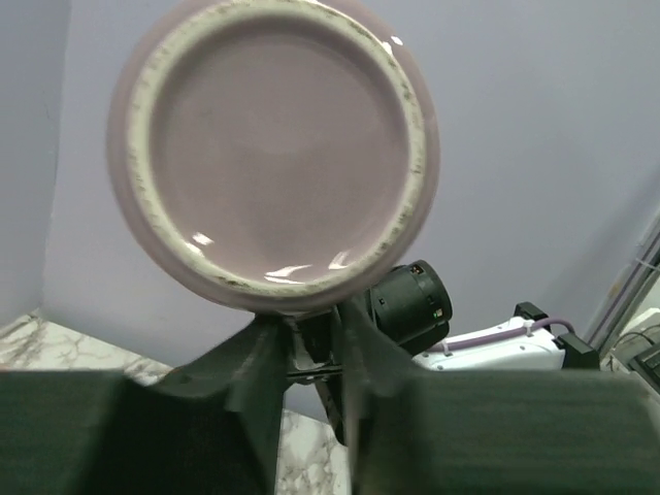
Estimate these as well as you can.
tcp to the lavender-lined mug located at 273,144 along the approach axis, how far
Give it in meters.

0.011 m more.

